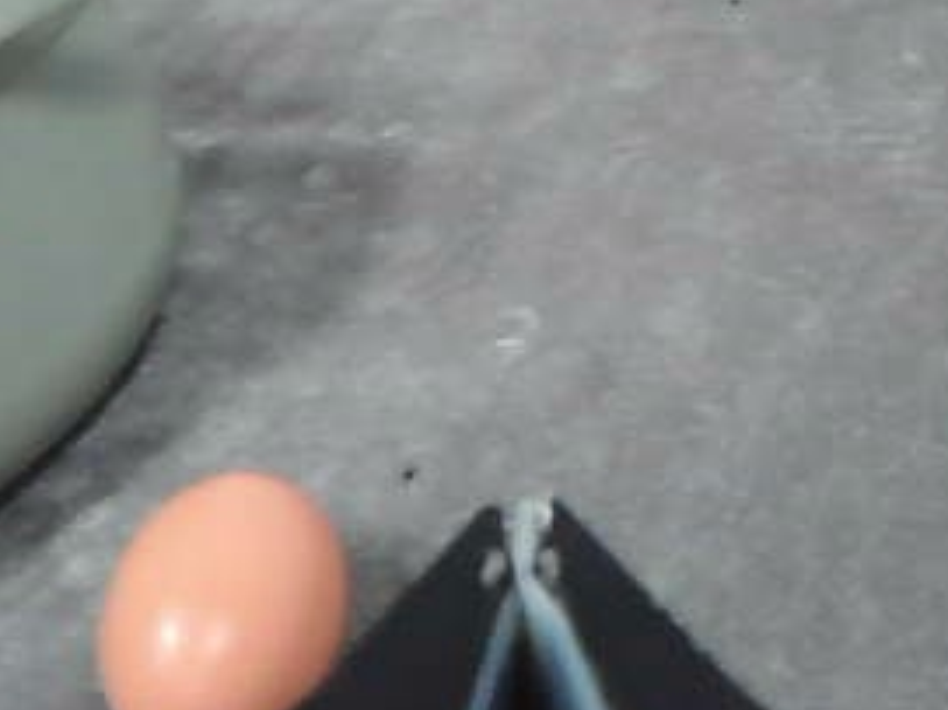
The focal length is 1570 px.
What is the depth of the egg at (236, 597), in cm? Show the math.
Actual size ≈ 4.9 cm
Endpoints: (108, 703), (330, 521)
Size in pixels = √((330 − 108)² + (703 − 521)²) = 287 px
Depth = focal length × actual size ÷ size in pixels = 1570 × 4.9 ÷ 287 = 26.8 cm
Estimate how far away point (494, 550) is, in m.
0.117
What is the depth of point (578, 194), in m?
0.435
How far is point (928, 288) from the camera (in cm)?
36.4
